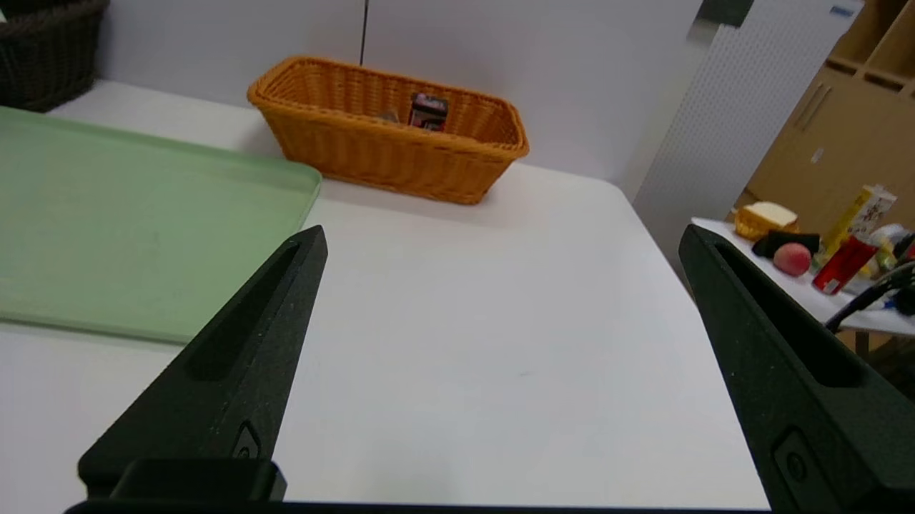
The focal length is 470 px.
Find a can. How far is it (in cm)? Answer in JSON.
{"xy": [428, 111], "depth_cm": 52.3}
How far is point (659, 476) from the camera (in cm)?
29.3
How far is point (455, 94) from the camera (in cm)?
61.2
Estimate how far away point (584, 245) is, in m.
0.536
